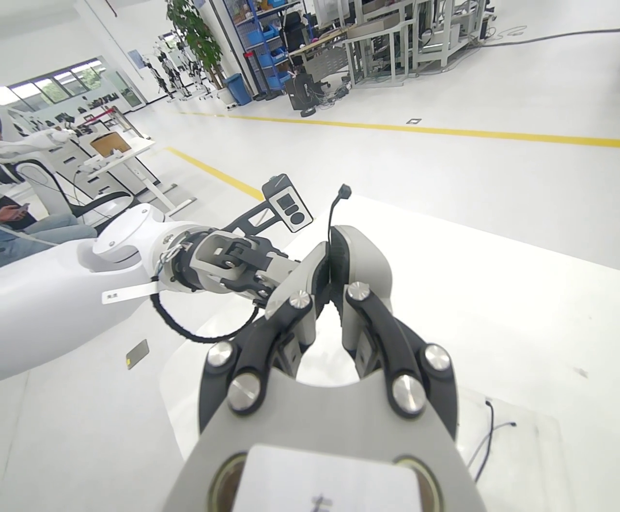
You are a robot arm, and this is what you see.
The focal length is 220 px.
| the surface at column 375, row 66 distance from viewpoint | 373 centimetres |
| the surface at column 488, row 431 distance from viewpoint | 25 centimetres |
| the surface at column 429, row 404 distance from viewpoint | 6 centimetres |
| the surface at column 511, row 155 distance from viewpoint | 157 centimetres |
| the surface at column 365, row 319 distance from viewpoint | 8 centimetres |
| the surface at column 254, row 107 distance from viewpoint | 465 centimetres |
